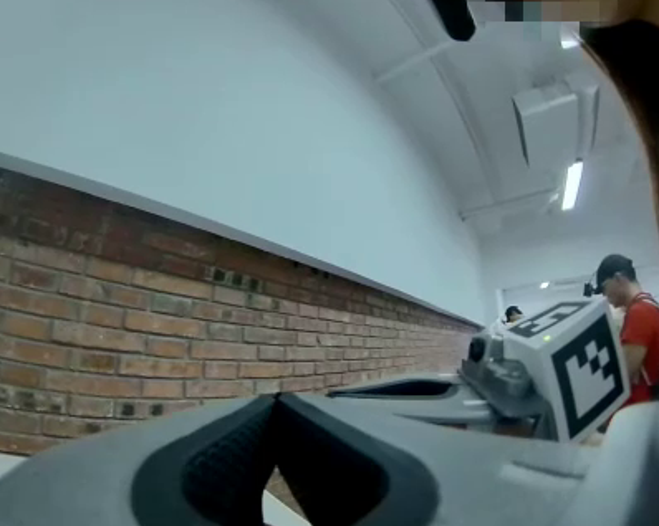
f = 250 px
Measured from the camera, point (x=403, y=351) is 165.7 cm away.
In camera coordinates, point (x=467, y=368) has a depth of 18.9 cm.
The offset in depth of point (x=277, y=53) relative to point (x=209, y=290) is 23.3 cm.
The distance between the lens and point (x=60, y=349) is 35.4 cm.
The photo places point (x=318, y=199) at a depth of 94.9 cm.
The distance from the camera to point (x=269, y=243) is 75.4 cm.
